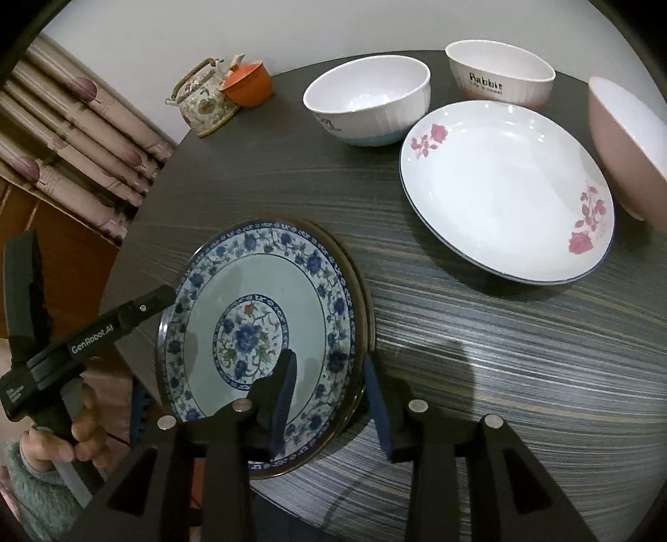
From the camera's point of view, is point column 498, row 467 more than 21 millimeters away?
yes
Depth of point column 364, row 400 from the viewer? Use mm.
About 146 millimeters.
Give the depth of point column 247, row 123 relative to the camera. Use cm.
33.4 centimeters from the camera.
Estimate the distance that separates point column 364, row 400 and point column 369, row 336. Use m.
I get 0.043 meters.
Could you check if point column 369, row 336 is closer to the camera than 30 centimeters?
yes
